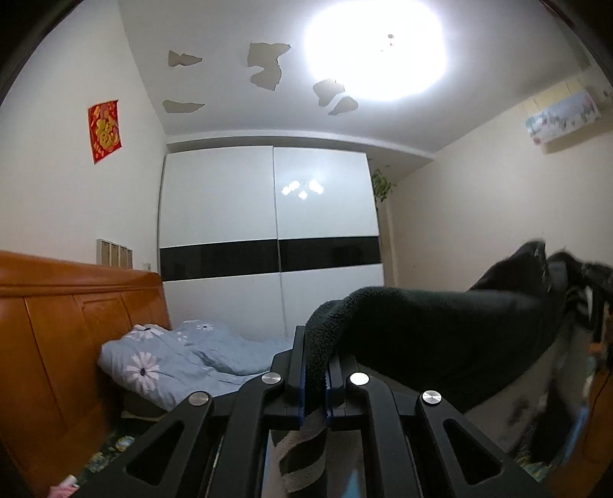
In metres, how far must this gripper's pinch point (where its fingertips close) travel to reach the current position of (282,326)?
1.946

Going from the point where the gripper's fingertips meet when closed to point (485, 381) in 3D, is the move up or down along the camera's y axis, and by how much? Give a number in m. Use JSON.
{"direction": "down", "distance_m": 0.043}

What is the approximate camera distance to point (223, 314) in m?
1.869

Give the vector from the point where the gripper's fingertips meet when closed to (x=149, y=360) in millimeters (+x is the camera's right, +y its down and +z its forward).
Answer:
(-571, 285, 512)

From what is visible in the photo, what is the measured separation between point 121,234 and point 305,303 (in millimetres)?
1588

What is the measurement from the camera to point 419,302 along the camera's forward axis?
11.8 cm

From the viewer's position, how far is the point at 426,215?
119.28 inches

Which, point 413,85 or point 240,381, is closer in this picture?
point 240,381

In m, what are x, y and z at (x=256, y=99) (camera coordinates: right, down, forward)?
(-0.465, -1.449, 1.585)

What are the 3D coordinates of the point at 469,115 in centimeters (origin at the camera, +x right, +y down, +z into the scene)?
(171.1, -166.4, 169.6)

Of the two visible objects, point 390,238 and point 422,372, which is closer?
point 422,372

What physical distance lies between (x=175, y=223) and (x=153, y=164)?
1.968 feet

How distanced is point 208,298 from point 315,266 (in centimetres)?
98.2

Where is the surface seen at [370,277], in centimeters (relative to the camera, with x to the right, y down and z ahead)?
(58.6, 8.3, 228.3)

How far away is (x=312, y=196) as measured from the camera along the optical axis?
2.166 m

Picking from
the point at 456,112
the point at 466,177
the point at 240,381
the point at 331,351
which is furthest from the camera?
the point at 466,177

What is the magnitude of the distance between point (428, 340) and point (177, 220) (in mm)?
2164

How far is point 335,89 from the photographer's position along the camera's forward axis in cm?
154.2

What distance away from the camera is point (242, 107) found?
166.1 cm

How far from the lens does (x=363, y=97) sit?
5.447 ft

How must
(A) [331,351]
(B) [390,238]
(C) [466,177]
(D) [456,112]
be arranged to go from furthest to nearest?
(B) [390,238], (C) [466,177], (D) [456,112], (A) [331,351]

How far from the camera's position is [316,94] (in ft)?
5.296

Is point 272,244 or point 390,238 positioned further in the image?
point 390,238

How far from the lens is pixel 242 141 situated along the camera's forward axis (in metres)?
2.089

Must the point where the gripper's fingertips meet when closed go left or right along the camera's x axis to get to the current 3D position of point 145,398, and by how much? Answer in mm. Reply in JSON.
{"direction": "left", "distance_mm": 552}

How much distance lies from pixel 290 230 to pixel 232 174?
2.520 feet

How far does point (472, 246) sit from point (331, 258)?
5.624 ft
